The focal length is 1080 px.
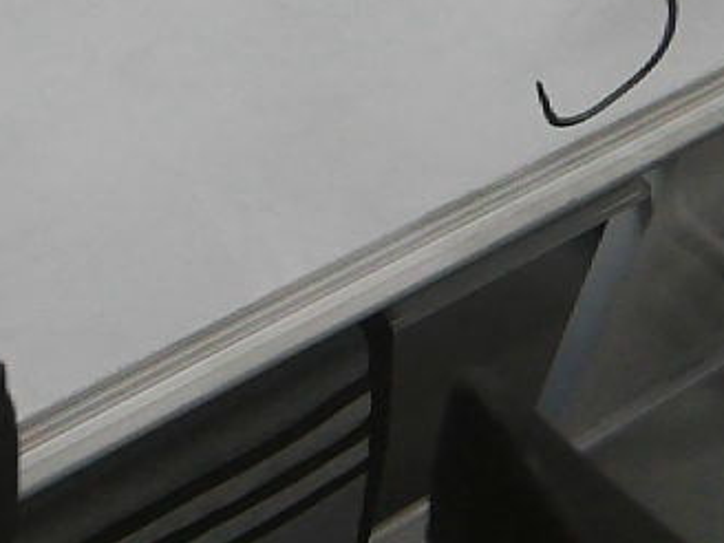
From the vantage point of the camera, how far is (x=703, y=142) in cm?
37.3

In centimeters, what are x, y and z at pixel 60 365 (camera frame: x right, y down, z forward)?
(-8.1, 2.6, 29.1)

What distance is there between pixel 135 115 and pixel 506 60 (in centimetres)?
11.7

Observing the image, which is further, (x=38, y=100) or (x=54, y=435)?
(x=54, y=435)

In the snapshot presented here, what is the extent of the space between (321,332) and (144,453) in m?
0.124

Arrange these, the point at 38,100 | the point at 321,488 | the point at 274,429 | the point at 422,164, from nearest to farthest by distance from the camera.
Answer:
the point at 38,100
the point at 422,164
the point at 274,429
the point at 321,488

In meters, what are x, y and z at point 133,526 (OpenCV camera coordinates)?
(-0.090, 0.099, 0.437)

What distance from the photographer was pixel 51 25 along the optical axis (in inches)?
10.22

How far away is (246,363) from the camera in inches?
12.43

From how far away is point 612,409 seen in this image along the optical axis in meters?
0.766

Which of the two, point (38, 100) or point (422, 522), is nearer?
point (38, 100)

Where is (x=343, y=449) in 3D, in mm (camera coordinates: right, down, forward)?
(-9, 78, 498)

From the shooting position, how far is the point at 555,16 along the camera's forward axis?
0.332 m

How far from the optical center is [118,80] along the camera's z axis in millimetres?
273

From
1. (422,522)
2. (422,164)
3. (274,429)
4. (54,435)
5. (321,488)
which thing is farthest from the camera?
(422,522)

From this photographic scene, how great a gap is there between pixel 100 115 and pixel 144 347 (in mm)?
68

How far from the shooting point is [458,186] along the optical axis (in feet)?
1.102

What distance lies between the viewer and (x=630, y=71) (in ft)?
1.158

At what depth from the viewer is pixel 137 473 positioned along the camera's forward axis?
1.370ft

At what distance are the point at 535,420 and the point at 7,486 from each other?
5.1 cm

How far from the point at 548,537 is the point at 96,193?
0.211 m

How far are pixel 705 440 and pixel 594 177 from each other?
0.969m

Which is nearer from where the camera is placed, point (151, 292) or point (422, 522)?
point (151, 292)
